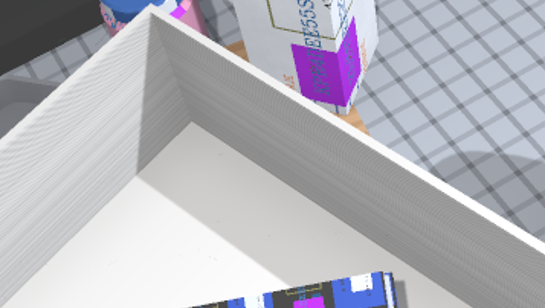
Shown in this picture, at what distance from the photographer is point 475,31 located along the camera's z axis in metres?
0.77

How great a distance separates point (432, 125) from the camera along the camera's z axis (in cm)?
72.6

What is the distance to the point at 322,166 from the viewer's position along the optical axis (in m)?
0.65

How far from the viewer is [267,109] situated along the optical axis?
2.104ft

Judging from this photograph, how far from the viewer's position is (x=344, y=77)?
2.336 feet

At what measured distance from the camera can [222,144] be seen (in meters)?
0.74
